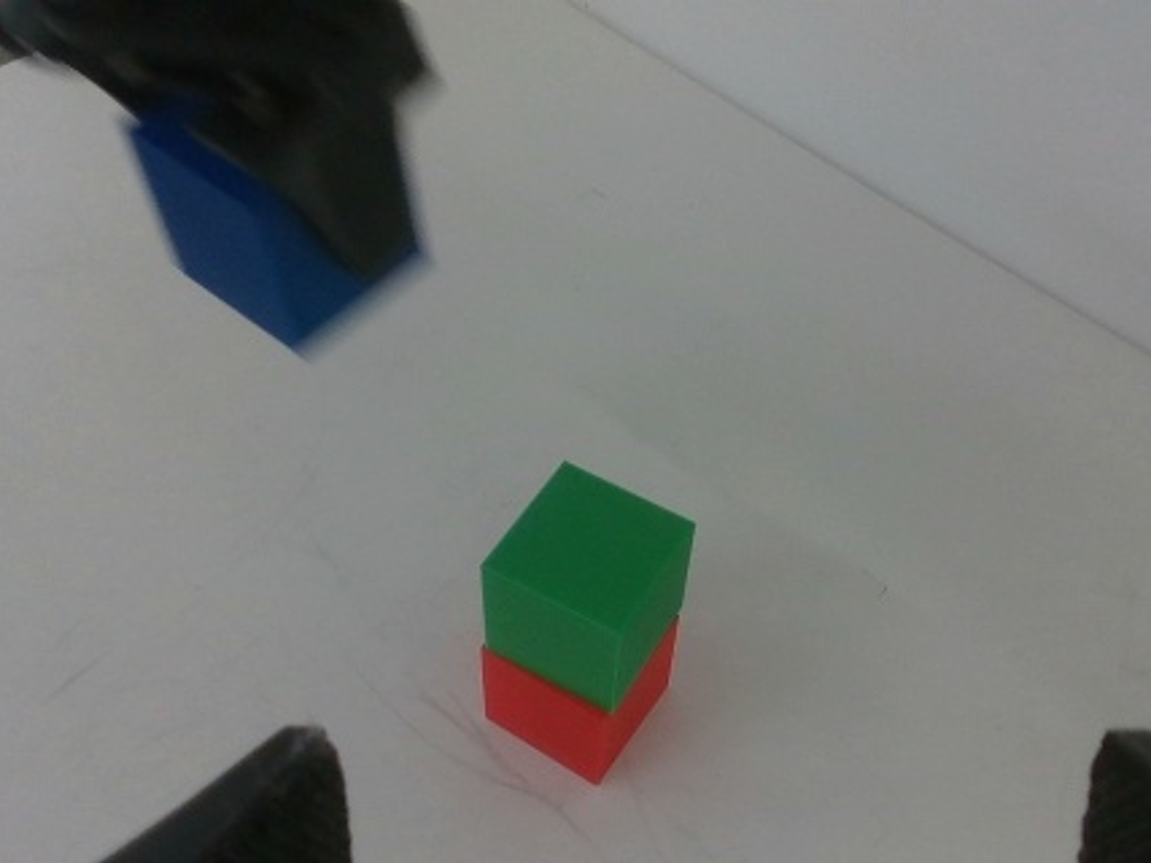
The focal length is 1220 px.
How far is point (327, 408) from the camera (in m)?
0.533
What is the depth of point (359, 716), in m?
0.448
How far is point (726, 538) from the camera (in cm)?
51.3
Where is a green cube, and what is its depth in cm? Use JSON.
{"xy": [588, 556], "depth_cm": 38.4}
